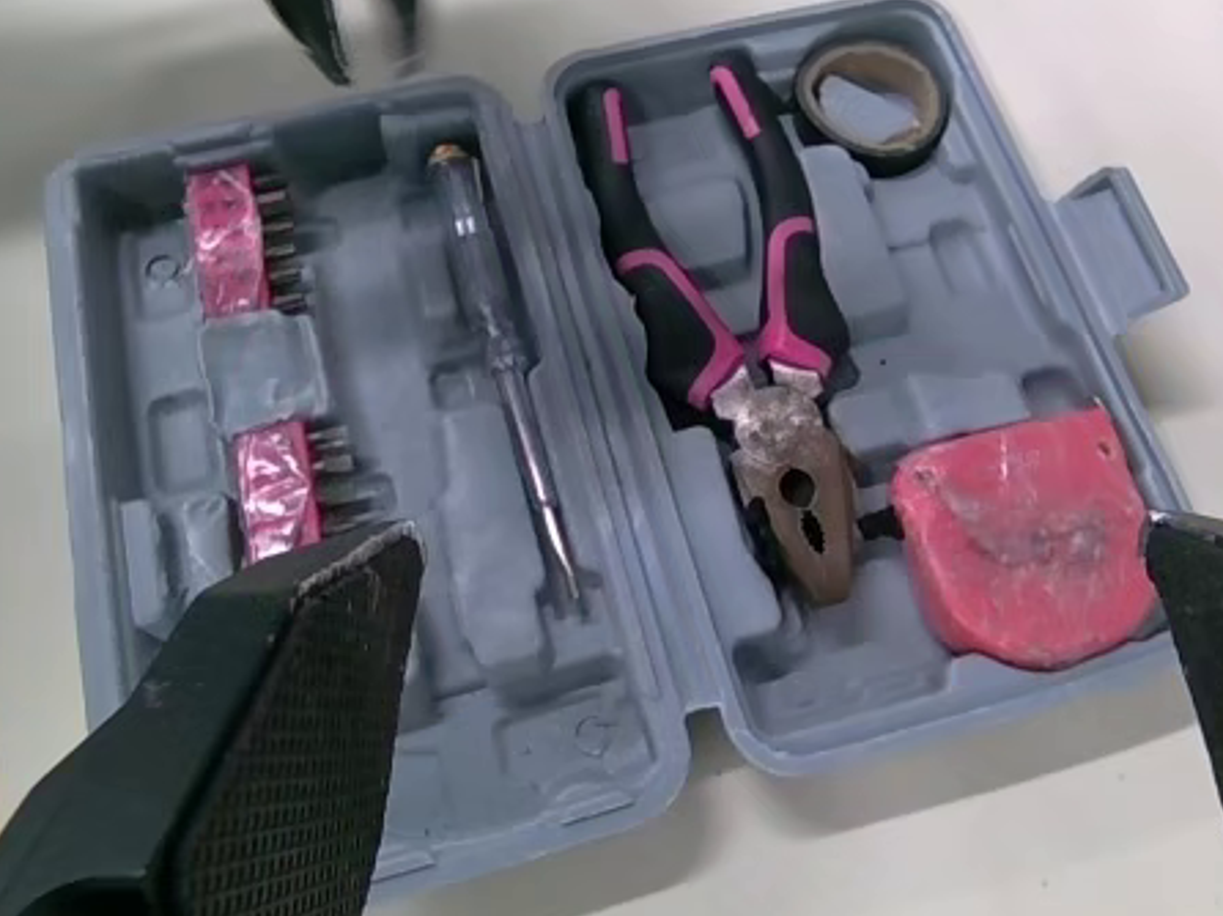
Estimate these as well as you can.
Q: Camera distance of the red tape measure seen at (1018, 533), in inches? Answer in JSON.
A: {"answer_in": 9.6}
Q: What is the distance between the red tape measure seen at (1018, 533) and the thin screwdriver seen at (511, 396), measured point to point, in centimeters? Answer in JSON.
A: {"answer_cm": 12.3}
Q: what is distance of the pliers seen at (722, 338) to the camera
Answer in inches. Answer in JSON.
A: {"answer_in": 10.3}
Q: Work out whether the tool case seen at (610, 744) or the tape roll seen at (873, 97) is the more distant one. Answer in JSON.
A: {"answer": "tape roll"}
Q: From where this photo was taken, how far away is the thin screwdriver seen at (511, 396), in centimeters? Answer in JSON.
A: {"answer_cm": 26.0}
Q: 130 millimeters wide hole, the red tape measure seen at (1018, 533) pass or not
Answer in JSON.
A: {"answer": true}
